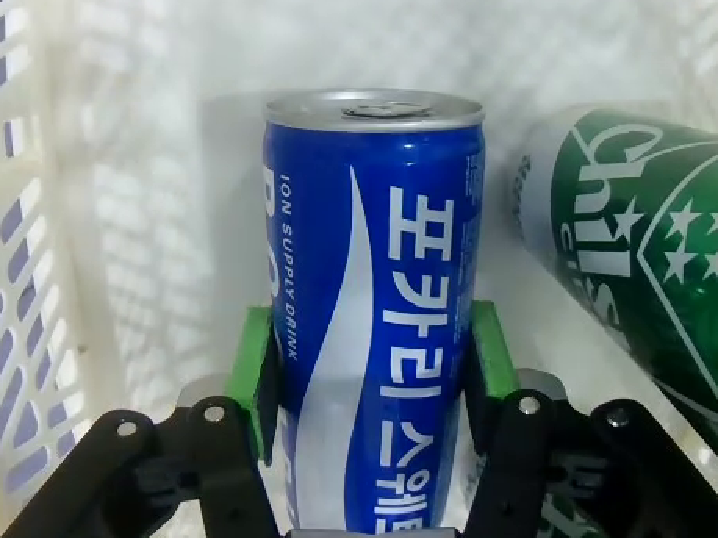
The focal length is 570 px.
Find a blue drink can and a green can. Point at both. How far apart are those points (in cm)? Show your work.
Blue drink can: pixel (373, 254), depth ≈ 11.0 cm
Green can: pixel (693, 271), depth ≈ 7.5 cm
Difference in the image plane ≈ 4.8 cm
Depth difference = 11.0 − 7.5 = 3.5 cm
Total distance = √(difference in the image plane² + depth difference²) = √(4.8² + 3.5²) = 5.9 cm
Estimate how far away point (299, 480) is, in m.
0.129
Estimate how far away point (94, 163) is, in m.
0.166
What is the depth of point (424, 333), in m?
0.115
